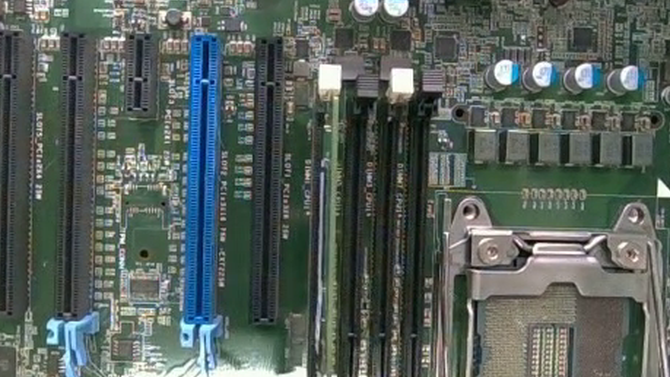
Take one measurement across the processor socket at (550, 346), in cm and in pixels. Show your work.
True size ~ 7.6 cm
Opposite edges: (437, 343), (667, 351)
Size in pixels = sqrt((667 - 437)**2 + (351 - 343)**2) = 230 px
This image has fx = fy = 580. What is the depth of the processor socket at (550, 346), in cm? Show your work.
Distance = focal length * true size / size in pixels = 580 * 7.6 / 230 = 19.2 cm
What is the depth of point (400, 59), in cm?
18.7
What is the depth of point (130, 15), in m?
0.187
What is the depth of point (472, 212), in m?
0.191
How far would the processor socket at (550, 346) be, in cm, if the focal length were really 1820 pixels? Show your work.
Distance = focal length * true size / size in pixels = 1820 * 7.6 / 230 = 60.1 cm
